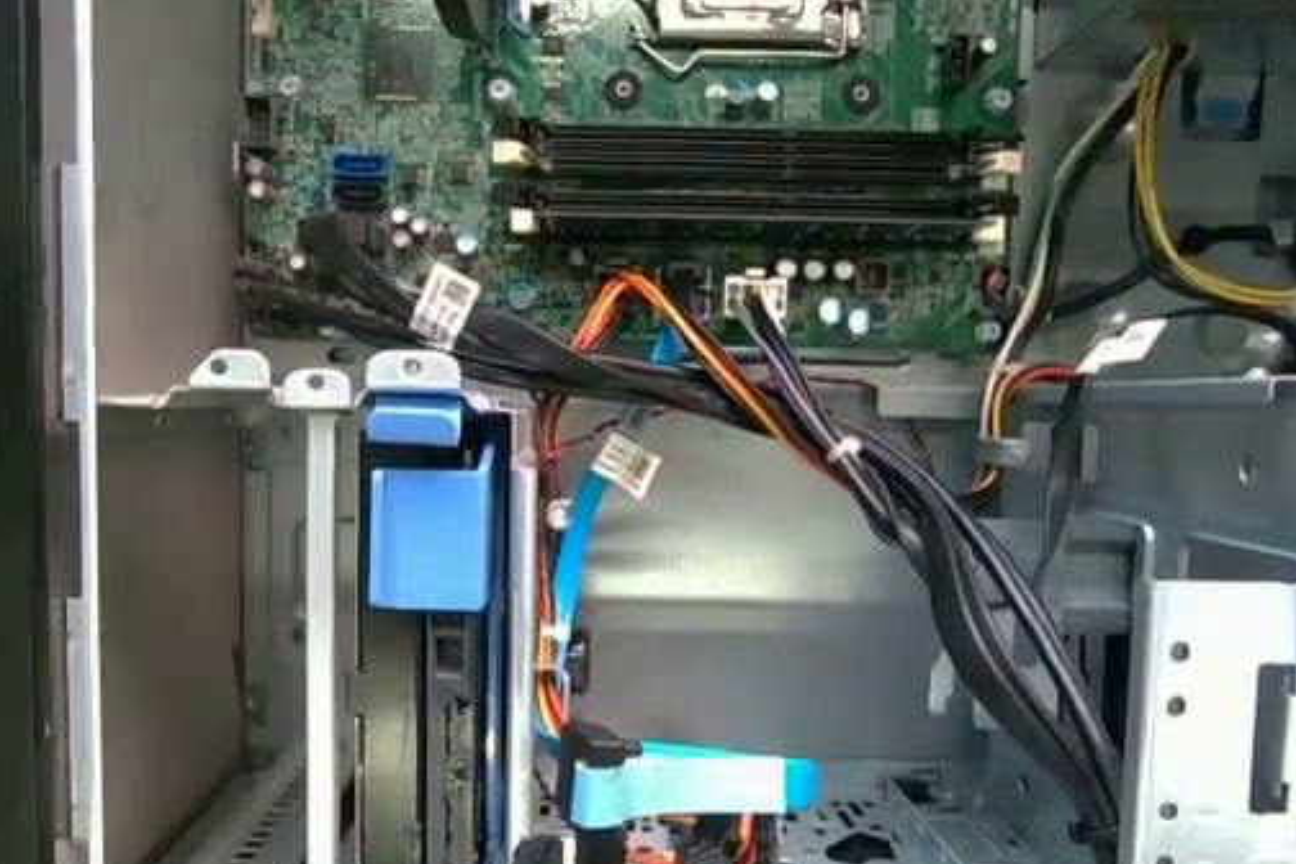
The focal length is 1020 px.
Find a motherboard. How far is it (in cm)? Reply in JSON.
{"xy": [723, 73], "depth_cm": 31.9}
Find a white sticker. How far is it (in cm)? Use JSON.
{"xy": [448, 297], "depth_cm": 25.4}
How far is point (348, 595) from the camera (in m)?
0.20
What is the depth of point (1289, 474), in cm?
19.6
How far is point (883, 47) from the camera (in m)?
0.32
